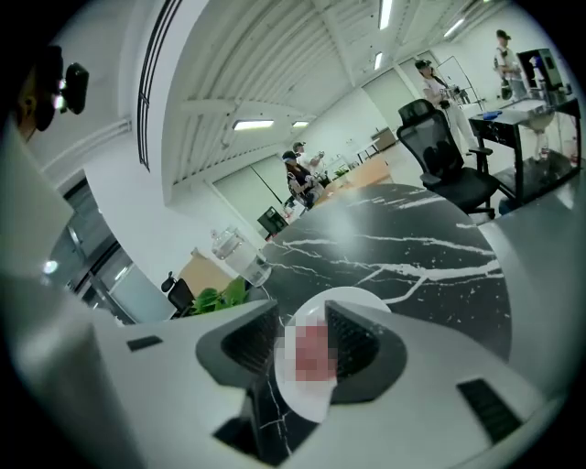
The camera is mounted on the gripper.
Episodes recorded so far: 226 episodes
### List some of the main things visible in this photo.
Gripper, table, plate, office chair, clear container, plant, people, ceiling lights

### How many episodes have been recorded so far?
226 episodes

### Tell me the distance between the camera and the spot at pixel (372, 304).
0.13 m.

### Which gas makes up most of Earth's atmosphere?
Nitrogen

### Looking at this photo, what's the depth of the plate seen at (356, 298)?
0.15 m.

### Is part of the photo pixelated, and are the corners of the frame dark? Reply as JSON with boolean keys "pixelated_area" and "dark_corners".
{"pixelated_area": true, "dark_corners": true}

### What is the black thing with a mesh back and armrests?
An office chair

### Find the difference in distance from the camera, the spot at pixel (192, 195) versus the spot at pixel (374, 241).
2.36 m.

